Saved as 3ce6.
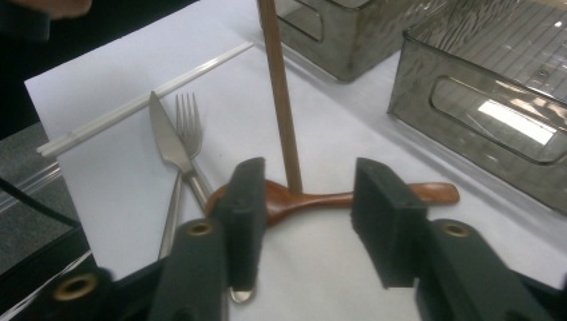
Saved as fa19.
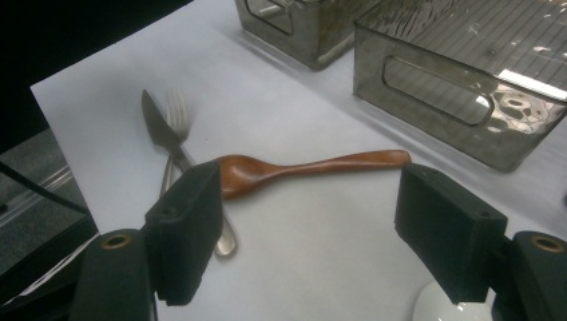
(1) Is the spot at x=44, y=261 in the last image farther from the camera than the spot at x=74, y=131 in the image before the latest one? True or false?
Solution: true
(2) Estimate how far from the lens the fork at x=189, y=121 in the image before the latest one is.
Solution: 11.2 inches
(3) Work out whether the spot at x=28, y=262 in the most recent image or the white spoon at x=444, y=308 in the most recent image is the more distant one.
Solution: the spot at x=28, y=262 in the most recent image
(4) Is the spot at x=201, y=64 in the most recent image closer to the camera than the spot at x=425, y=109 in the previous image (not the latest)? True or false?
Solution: false
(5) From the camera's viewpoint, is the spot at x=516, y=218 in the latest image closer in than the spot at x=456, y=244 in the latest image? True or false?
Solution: false
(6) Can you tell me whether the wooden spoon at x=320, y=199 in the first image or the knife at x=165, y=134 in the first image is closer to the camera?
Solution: the wooden spoon
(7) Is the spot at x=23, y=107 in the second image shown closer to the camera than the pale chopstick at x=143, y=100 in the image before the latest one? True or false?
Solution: false
